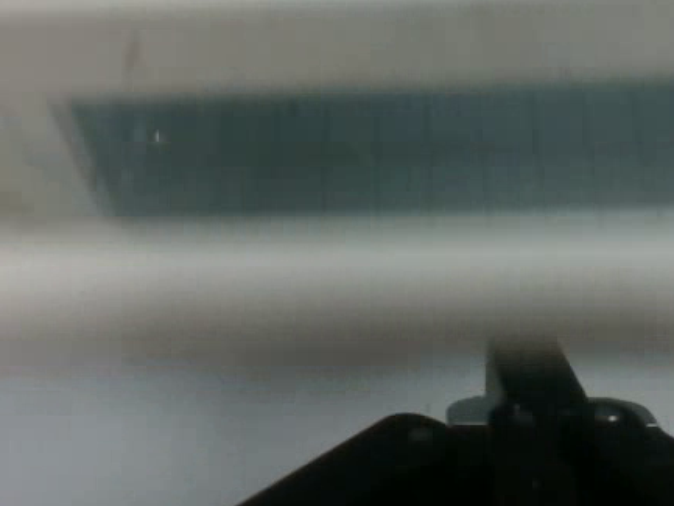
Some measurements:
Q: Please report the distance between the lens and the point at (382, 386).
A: 41.8 cm
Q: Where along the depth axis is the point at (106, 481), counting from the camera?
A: 40.5 cm
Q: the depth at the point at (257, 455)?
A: 40.4 cm
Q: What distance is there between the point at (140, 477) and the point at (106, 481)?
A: 1.4 cm
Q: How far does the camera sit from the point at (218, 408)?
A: 42.0 cm
